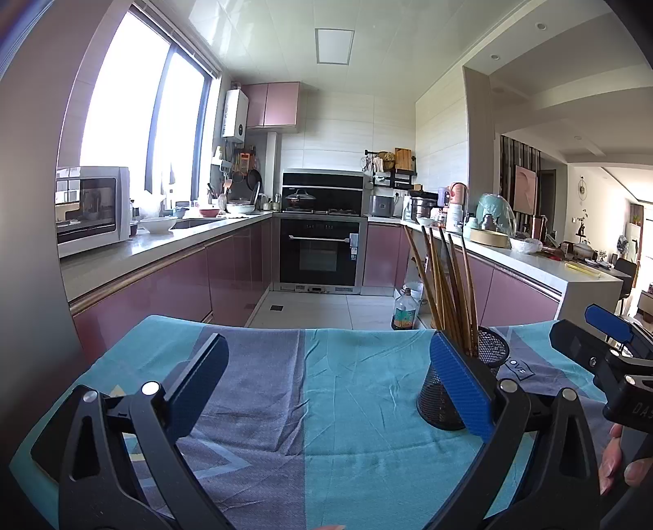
Prompt: Determine whether the spot at column 114, row 243 is positioned at a distance of less than 0.24 m from the camera.
Response: no

Prompt: Distance of the spot at column 191, row 234 from the lens? Reply in plain English.
Response: Maybe 0.80 m.

Prompt: For the spot at column 258, row 125 and the spot at column 492, row 174, which is farther from the camera? Reply in plain English.
Response: the spot at column 258, row 125

Prompt: The spot at column 339, row 330 is how far from the camera? Reply in plain English.
Response: The camera is 0.38 m from the spot at column 339, row 330.

